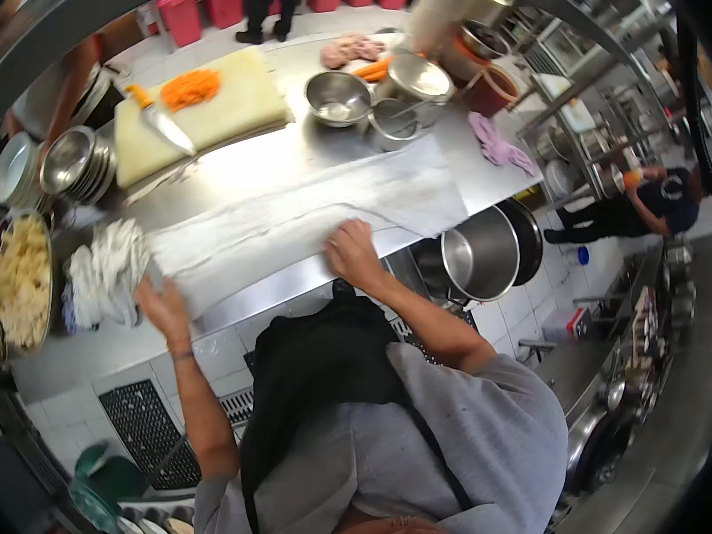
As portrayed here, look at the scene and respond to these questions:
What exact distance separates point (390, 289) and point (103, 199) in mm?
710

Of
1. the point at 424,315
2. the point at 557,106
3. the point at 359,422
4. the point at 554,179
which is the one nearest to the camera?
the point at 359,422

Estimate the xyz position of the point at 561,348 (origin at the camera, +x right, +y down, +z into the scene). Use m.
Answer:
(1.178, 0.469, 1.188)

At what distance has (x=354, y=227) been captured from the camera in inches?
18.68

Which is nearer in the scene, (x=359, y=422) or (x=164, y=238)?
(x=359, y=422)

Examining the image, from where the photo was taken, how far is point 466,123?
2.325 ft

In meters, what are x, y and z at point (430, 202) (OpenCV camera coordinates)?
(0.181, -0.154, 0.637)

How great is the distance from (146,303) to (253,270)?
0.745 feet

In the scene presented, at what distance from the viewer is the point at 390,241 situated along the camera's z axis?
2.034 ft

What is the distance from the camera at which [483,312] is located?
1524mm

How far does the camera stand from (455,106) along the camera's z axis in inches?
27.75

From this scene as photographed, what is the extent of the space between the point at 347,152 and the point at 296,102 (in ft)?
0.635

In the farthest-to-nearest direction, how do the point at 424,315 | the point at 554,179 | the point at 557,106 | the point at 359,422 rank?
the point at 554,179 > the point at 557,106 > the point at 424,315 > the point at 359,422

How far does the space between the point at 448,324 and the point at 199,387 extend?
0.451 metres

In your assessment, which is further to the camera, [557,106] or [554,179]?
[554,179]

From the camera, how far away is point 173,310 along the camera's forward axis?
0.413m

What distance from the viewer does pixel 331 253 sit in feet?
1.632

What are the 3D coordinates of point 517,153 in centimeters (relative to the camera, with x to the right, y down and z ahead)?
(53.1, -36.1, 72.3)

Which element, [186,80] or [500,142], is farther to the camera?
[500,142]

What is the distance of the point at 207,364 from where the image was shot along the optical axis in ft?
3.770

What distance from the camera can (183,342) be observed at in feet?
1.318

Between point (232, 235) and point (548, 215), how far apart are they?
2121 mm

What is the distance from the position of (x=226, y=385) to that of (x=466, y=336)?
1.181 meters
